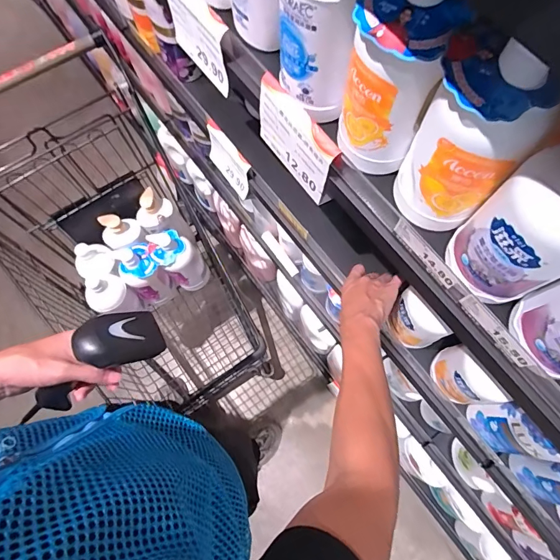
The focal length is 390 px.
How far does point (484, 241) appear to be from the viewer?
35.0 centimetres

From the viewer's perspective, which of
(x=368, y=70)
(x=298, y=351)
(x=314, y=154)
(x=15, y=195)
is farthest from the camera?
(x=298, y=351)

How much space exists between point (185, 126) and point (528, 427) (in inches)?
44.50

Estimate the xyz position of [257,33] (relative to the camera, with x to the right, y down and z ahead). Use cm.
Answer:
(-2.8, -31.9, 51.3)

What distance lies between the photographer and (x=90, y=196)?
0.979 meters

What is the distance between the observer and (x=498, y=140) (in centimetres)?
29.7

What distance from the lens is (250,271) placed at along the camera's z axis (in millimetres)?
1480

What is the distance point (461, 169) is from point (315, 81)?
200 millimetres

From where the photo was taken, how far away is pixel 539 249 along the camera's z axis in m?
0.299

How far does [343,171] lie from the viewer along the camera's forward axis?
1.521 feet

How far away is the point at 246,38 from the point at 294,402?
4.074 ft

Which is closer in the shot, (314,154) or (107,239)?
(314,154)

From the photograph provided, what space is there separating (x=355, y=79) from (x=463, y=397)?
1.635 feet

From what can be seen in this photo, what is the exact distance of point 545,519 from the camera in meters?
0.608

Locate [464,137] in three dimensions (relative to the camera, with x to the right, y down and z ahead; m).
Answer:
(0.149, -0.115, 0.313)

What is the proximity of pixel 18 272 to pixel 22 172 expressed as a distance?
0.677 feet

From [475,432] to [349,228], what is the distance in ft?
1.389

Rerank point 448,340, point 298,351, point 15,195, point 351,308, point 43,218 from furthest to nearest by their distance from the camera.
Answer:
point 298,351 → point 43,218 → point 15,195 → point 448,340 → point 351,308

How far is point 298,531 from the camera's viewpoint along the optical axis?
0.276 metres

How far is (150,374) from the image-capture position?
3.541 feet

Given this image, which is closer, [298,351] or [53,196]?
[53,196]

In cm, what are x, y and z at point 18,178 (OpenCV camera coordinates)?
(-53.8, -20.8, 83.2)
